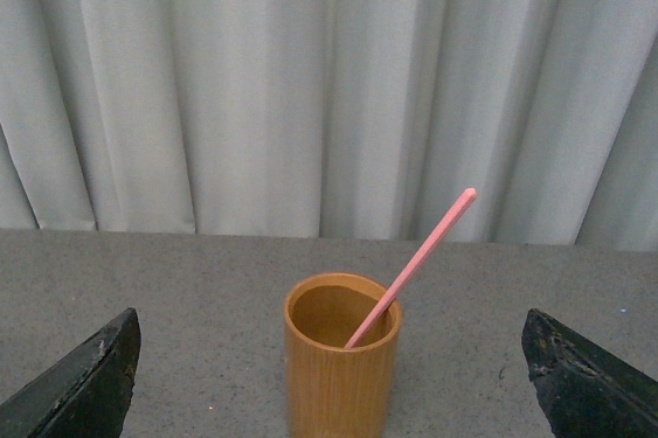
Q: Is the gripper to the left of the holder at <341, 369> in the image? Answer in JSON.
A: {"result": true}
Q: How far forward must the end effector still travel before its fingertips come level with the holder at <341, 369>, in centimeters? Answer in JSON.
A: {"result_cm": 13.7}
